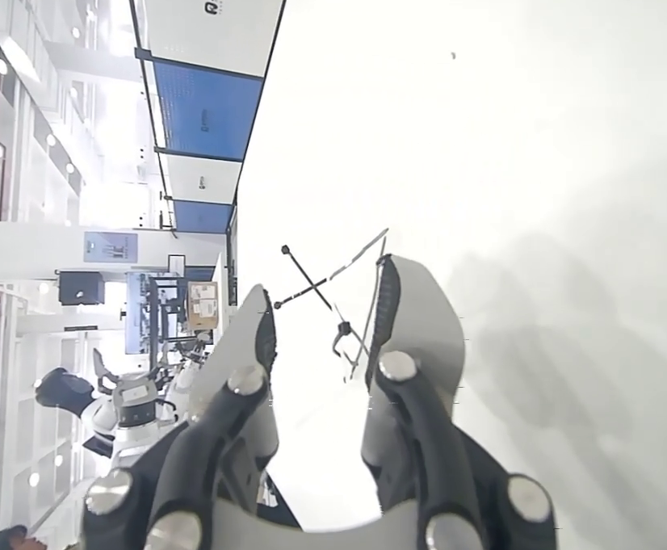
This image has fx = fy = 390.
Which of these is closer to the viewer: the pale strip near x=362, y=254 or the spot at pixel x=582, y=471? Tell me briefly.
Should be the spot at pixel x=582, y=471.
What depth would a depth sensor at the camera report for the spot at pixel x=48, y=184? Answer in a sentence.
It's 5.60 m away.
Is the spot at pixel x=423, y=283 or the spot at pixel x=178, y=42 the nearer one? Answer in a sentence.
The spot at pixel x=423, y=283 is closer to the camera.
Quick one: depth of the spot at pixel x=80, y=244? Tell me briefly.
5.23 m from the camera.
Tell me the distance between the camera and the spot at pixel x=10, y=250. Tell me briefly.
Maybe 4.82 m.
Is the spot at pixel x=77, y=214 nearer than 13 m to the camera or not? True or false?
true
